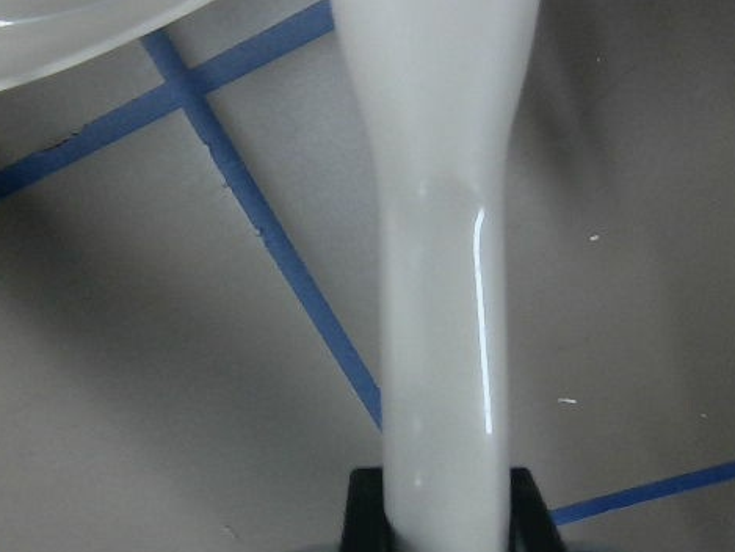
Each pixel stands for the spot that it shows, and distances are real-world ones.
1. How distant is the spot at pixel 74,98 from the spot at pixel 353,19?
~6.6 in
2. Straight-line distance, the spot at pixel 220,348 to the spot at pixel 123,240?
Estimated: 2.3 in.
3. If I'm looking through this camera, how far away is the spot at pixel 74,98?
About 10.1 in from the camera.
